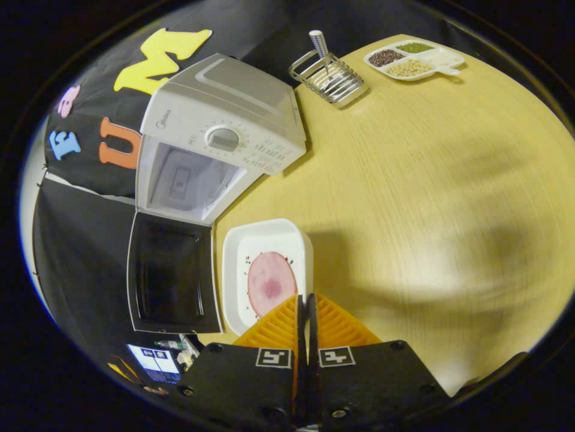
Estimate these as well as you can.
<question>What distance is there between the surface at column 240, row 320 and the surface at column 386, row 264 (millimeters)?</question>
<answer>188 millimeters.</answer>
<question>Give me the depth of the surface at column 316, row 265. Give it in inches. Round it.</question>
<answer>9 inches.</answer>
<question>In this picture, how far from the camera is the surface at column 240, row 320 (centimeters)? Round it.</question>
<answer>20 centimeters.</answer>
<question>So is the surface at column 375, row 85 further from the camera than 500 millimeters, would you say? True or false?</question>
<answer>False.</answer>
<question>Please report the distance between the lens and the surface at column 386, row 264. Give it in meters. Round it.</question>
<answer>0.16 meters.</answer>
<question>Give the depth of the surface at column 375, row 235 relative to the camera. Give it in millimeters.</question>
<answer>179 millimeters.</answer>
